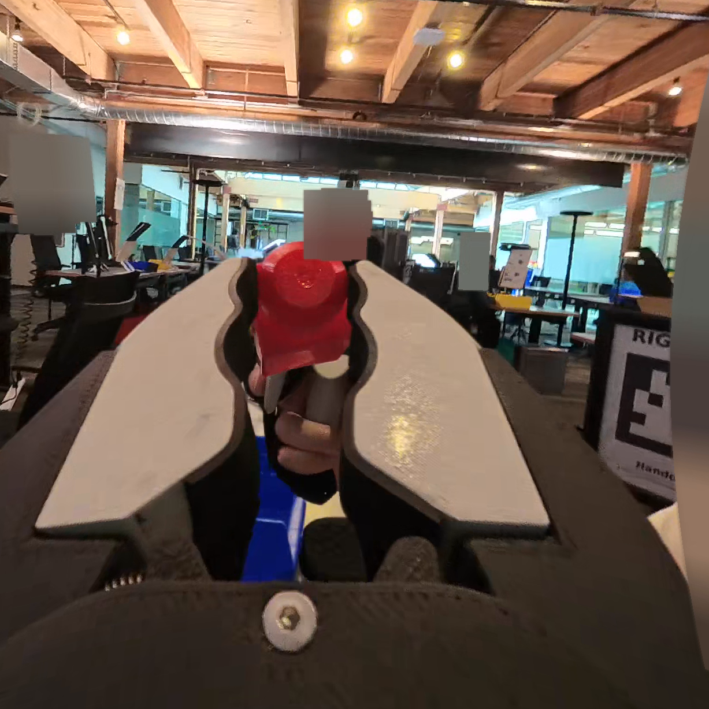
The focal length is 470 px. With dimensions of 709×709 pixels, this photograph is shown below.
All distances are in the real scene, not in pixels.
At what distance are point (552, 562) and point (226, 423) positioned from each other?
4.9 centimetres

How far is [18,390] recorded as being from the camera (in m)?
2.46

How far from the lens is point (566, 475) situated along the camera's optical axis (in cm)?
7.6

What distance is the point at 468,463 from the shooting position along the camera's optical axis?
0.251 feet

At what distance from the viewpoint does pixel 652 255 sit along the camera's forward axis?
469.3 centimetres

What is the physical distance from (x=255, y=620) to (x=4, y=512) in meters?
0.04

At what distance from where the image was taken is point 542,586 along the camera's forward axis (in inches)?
2.50

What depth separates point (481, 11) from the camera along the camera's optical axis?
4082 millimetres

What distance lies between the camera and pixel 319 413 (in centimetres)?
28.9

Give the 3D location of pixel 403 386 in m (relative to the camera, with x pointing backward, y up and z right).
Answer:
(-0.088, -0.005, 0.008)

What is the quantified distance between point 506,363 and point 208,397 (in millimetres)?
57

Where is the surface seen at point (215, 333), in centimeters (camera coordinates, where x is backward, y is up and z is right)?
(-9.4, 0.5, -2.9)

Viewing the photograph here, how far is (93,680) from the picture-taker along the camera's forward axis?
0.05 meters

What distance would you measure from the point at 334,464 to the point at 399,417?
22.8cm

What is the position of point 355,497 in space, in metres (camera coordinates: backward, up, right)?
(-0.077, -0.022, -0.001)

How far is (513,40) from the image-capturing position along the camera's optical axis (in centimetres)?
465.4
